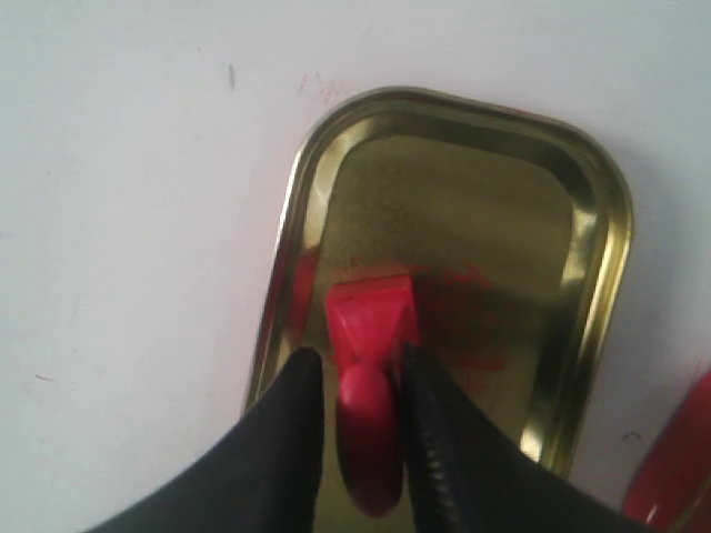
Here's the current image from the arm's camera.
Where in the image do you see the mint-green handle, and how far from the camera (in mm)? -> The camera can't see the mint-green handle from here.
